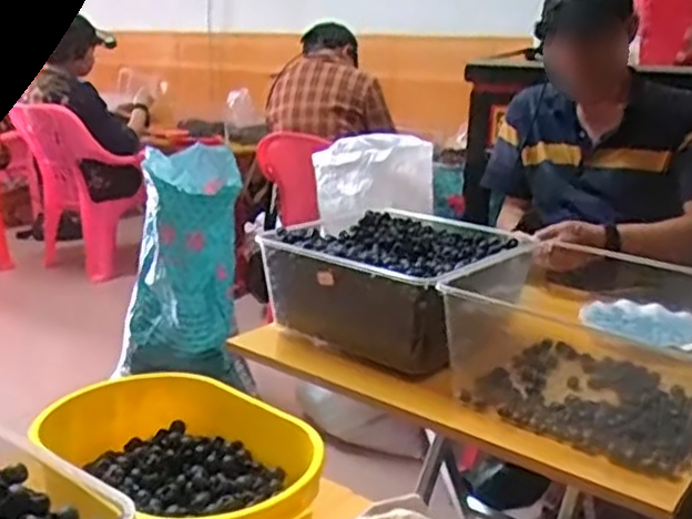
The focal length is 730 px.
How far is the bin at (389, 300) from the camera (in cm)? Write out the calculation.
Opposite edges: (258, 238), (519, 253)
True size ~ 37.4 cm
Size in the image = sqrt((519 - 258)**2 + (253 - 238)**2) = 261 px
Distance from the camera = focal length * true size / size in the image = 730 * 37.4 / 261 = 104.6 cm
